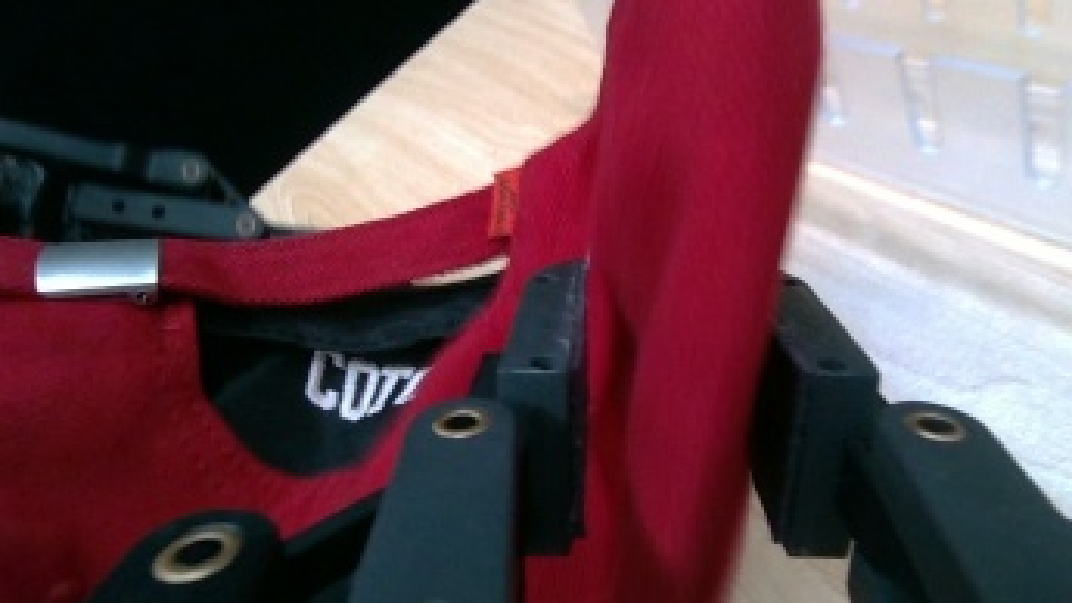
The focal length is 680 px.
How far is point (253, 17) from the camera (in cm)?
71.1
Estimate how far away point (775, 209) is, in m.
0.081
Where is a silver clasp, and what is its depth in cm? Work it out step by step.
Position in the image: (97, 268)
Endpoints: (97, 243), (97, 296)
Size in the image = 296 - 243 = 53 px
Physical size ≈ 1.3 cm
Depth = focal length · physical size / size in the image = 680 · 1.3 / 53 = 16.7 cm
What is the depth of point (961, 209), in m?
0.248
